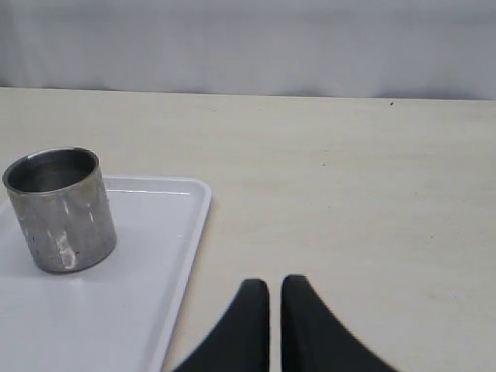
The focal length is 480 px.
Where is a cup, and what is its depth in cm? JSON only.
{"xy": [75, 188], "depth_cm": 36.4}
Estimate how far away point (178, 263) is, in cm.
40.4
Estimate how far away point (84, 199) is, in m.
0.375
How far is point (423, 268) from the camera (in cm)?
39.6
